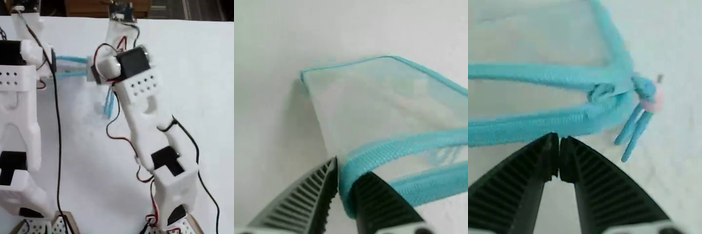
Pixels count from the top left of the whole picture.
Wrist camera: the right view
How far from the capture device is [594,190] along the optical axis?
0.326ft

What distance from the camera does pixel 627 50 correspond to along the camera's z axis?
0.29 metres

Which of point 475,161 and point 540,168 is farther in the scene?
point 475,161

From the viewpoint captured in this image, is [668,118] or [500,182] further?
[668,118]

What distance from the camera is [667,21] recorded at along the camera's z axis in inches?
11.06

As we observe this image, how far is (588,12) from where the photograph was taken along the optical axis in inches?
11.62

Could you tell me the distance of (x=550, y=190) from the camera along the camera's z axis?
12.12 inches

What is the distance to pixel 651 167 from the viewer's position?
288 mm

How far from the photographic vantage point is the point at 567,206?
30.5cm

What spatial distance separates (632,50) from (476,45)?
0.555ft

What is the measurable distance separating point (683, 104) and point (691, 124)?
20mm

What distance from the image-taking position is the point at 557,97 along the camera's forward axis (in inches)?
12.03

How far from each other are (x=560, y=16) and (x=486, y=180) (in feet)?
0.78

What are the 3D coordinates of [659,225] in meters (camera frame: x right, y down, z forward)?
(0.019, 0.028, 0.081)

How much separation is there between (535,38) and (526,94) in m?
0.06

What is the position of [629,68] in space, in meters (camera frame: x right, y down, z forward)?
(0.043, -0.046, 0.288)

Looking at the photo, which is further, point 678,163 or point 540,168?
point 678,163
